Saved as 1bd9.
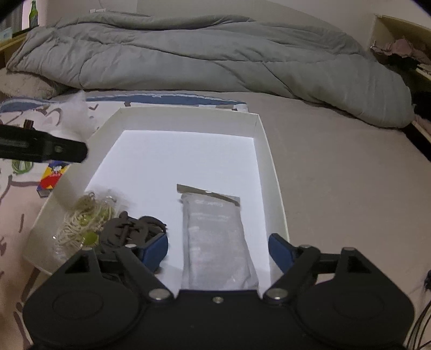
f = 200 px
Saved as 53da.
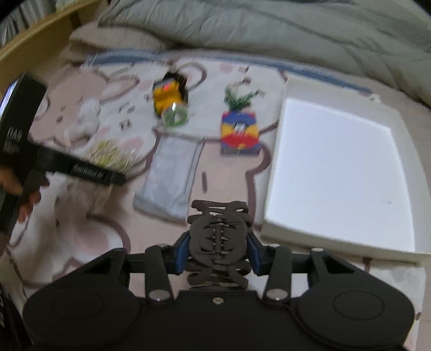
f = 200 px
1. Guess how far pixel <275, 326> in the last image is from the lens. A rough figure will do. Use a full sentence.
In camera coordinates, pixel <275, 326> in the last image has a depth of 4cm.
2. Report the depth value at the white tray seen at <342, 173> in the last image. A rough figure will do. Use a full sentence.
The camera is separated from the white tray seen at <342, 173> in the last image by 27cm.
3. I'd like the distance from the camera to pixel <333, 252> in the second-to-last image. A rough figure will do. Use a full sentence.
Along the camera's viewing axis, pixel <333, 252> in the second-to-last image is 24cm out.
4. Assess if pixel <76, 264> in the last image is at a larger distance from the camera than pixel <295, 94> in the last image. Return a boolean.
False
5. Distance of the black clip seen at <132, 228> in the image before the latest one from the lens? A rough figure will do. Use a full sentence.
The camera's distance to the black clip seen at <132, 228> in the image before the latest one comes out to 17cm.
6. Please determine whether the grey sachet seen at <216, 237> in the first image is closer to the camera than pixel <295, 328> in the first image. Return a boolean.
False
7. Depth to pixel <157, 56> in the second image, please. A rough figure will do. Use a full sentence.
Seen from the camera, pixel <157, 56> in the second image lies at a depth of 51cm.
